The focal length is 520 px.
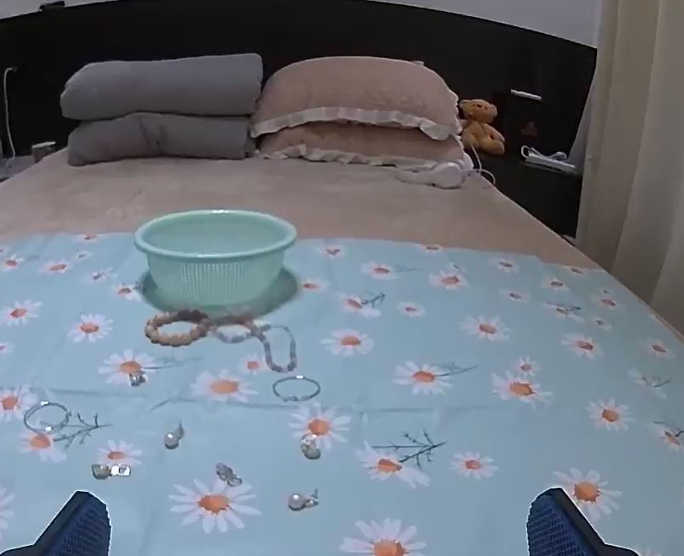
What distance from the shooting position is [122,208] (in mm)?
1024

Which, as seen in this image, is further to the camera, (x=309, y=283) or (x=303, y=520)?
(x=309, y=283)

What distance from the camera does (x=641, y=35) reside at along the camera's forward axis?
139.3cm

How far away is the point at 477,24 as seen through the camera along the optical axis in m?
1.870

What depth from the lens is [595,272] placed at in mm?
947

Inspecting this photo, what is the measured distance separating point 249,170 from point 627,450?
122.5 centimetres

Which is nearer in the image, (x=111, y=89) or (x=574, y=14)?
(x=111, y=89)

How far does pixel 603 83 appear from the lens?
5.191ft

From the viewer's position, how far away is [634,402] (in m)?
0.498

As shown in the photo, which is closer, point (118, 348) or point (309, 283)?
point (118, 348)

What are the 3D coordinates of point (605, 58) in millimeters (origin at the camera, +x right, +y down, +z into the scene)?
(929, -804, 1556)

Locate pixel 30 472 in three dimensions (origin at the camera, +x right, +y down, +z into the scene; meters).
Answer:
(-0.251, 0.149, 0.341)

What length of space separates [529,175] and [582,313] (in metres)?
1.196

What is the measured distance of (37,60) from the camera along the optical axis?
1741 millimetres

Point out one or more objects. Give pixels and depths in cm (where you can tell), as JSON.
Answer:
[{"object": "wooden bead bracelet", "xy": [180, 326]}, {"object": "mint green basket", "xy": [214, 263], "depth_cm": 57.2}]

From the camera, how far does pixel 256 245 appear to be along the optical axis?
749 mm

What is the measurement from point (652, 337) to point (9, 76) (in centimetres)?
229.3

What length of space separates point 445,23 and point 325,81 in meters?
0.650
